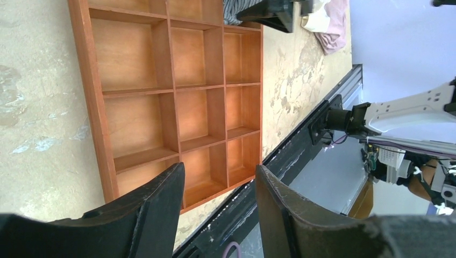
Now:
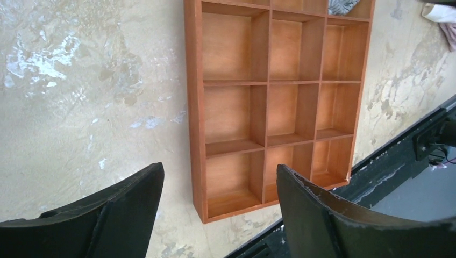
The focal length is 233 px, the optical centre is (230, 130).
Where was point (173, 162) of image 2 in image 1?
[79, 184]
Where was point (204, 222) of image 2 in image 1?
hidden
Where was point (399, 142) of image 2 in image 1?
[298, 131]
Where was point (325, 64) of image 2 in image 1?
[228, 69]
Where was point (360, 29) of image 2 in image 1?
[254, 37]
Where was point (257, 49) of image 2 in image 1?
[160, 57]
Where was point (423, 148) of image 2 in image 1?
[316, 134]
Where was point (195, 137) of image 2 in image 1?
[101, 153]
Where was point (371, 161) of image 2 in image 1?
[279, 151]
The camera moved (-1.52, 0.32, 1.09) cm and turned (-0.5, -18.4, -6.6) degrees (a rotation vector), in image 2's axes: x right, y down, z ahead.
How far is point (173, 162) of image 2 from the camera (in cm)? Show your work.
Same point in image 1: (79, 184)
Lens distortion: small
With the camera's turn undone = (79, 184) rotated by (0.5, 18.4, 6.6) degrees = (165, 163)
Parallax in x = 165 - 173 = -8 px, too small to triangulate
Depth by eye ≈ 30.7 cm
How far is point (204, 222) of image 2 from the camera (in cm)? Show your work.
Same point in image 1: hidden, so can't triangulate
Depth by eye ≈ 29.3 cm
